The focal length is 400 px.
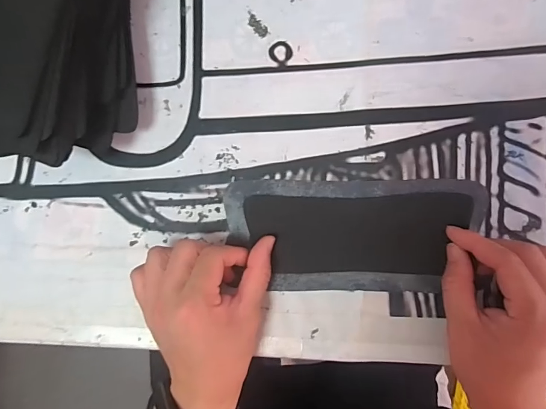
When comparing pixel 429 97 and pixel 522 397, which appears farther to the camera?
pixel 429 97

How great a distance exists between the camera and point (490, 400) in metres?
0.294

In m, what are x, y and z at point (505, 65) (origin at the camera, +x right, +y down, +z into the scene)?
(0.206, -0.123, 0.355)

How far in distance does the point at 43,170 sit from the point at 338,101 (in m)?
0.283

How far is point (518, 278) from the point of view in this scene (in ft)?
0.923

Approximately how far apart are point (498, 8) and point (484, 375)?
1.024ft

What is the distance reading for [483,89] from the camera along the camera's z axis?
1.176 feet

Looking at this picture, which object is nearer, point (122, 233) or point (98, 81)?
point (98, 81)

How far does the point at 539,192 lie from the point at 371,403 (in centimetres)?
42.4

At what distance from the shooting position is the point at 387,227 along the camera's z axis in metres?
0.348

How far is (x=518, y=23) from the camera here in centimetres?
35.7

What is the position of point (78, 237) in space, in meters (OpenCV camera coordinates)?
(-0.182, 0.031, 0.368)

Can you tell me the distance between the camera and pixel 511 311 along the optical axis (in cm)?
27.9

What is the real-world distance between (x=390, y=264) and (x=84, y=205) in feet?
0.935

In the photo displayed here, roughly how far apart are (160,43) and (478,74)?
291mm

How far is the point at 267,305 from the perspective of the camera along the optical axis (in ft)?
1.160

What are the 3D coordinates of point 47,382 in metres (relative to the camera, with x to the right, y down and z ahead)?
(-0.743, 0.589, 1.292)

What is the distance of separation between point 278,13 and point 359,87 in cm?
10.1

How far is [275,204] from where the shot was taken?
35.1 cm

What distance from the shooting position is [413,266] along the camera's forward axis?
1.130 feet
